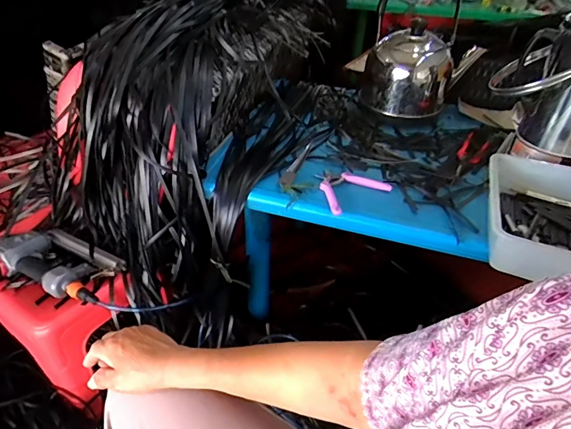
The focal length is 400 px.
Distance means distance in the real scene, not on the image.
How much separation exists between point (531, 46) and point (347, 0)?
1.583 m

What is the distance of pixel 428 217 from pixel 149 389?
0.528 metres

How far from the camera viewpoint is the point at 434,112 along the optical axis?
3.321 ft

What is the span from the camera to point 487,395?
225mm

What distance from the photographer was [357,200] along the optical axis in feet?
2.475

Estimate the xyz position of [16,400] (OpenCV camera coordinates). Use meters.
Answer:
(-0.579, 0.400, 0.835)

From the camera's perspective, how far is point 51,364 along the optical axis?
0.748 meters

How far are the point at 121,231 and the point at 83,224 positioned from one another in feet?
0.392

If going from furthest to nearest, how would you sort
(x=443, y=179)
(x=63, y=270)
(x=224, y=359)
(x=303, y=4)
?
(x=303, y=4), (x=443, y=179), (x=63, y=270), (x=224, y=359)

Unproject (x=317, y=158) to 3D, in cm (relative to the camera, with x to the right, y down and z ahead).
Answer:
(6.8, -12.2, 85.7)

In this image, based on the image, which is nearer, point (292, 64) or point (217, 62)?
point (217, 62)

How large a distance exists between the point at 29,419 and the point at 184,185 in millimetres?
609

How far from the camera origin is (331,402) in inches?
16.66

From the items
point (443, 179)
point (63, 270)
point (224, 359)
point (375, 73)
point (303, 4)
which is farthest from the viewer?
point (303, 4)

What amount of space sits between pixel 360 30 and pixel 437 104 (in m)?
1.482

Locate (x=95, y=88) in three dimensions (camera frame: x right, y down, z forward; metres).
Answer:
(-0.373, -0.246, 0.756)

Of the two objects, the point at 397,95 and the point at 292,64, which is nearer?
the point at 397,95

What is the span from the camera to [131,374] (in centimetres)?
46.6

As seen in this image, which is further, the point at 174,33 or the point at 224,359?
the point at 174,33

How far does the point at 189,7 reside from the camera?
81.1 cm

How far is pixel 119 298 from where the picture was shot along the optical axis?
77.6cm

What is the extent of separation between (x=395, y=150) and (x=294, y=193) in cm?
30.0

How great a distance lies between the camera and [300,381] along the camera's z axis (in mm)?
433
